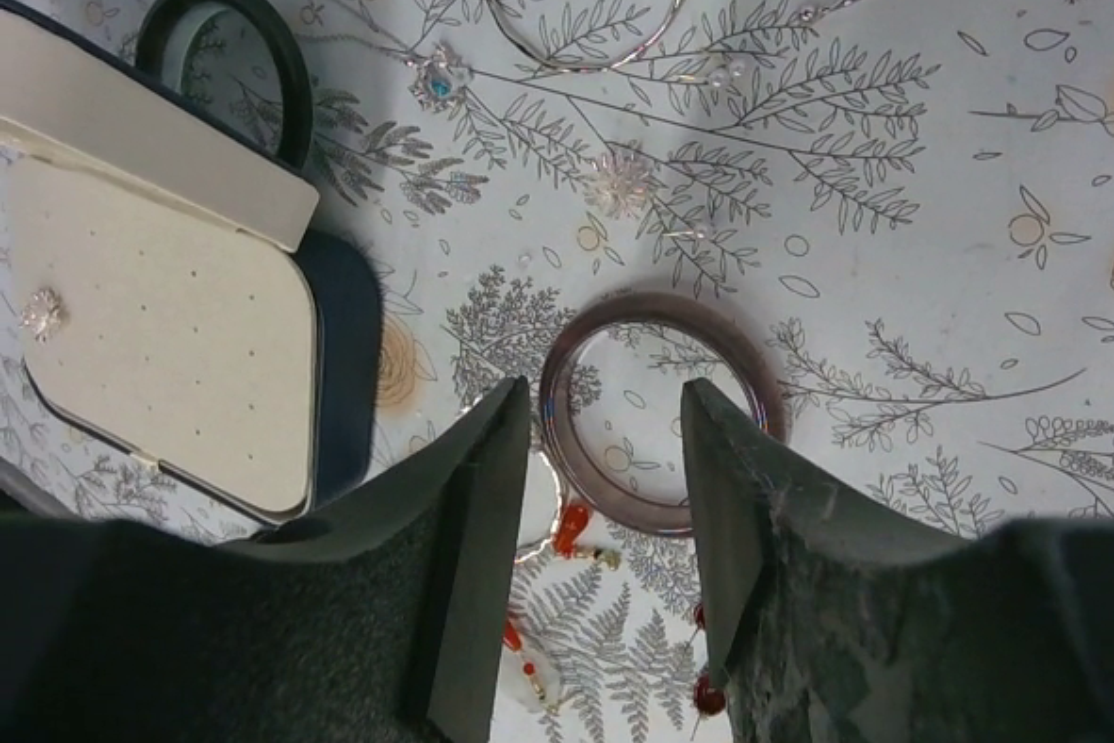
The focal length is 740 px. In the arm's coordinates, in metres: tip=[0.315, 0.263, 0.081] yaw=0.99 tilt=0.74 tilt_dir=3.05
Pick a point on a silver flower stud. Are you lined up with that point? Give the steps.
Silver flower stud: at (44, 315)
Going straight down, the gripper lands at: (700, 318)
Gap right in the image ≈ -0.251 m
Gap up in the image ≈ -0.016 m
Image right, in the arm's axes = (cos(yaw), sin(yaw)) = (cos(0.99), sin(0.99)) = (0.549, 0.836)
Image up, in the arm's axes = (-sin(yaw), cos(yaw)) = (-0.836, 0.549)
Move = gap right * image right + gap up * image up = -0.251 * (0.549, 0.836) + (-0.016) * (-0.836, 0.549) = (-0.124, -0.219) m
Goal = tip + move = (0.315, 0.263) + (-0.124, -0.219) = (0.191, 0.044) m
Length of the move = sqrt((-0.124)^2 + (-0.219)^2) = 0.252 m
Lined up (within 0.02 m)? 0.252 >= 0.02, so no
